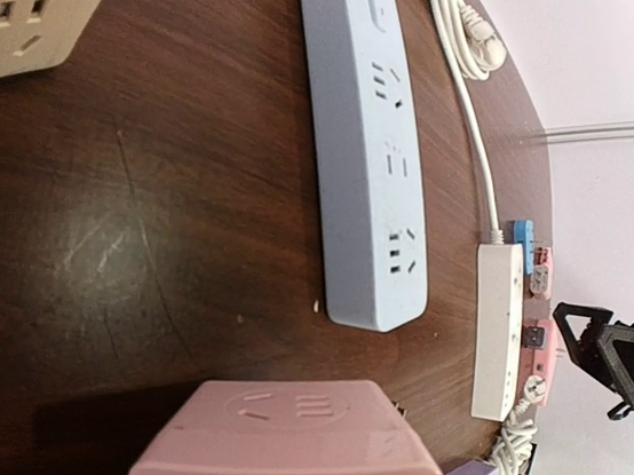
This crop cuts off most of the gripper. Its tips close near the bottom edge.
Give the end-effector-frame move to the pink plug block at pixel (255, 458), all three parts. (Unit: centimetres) 0.6 to the left / 3.2 up / 2.0 back
